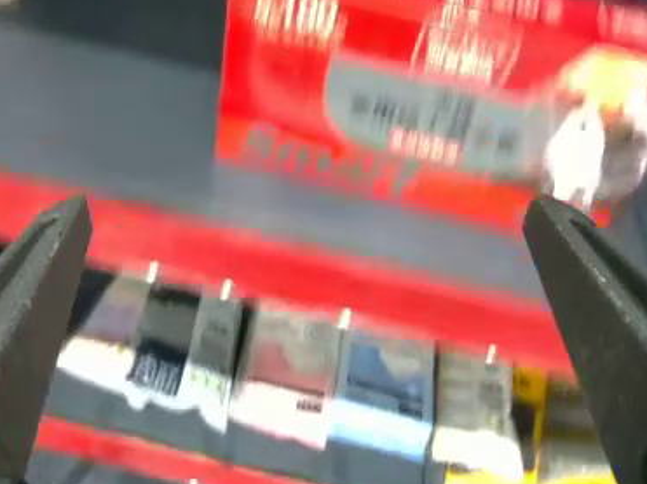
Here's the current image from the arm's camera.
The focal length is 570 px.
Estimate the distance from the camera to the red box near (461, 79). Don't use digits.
Two hundred ninety-four millimetres.
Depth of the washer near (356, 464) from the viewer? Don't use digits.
No washer visible.
